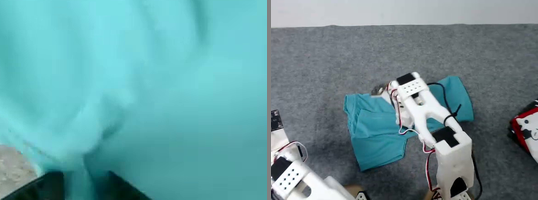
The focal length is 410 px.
Prompt: Judging from the image, how far is pixel (169,123) from the teal shirt near (173,63)?
Response: Close to 0.021 m.

Prompt: What's the distance to the teal shirt near (173,63) from the camera position?
Response: About 0.114 m from the camera.

Prompt: Is it pixel (129,3) or pixel (266,144) that's closer to the camera?
Response: Pixel (129,3).

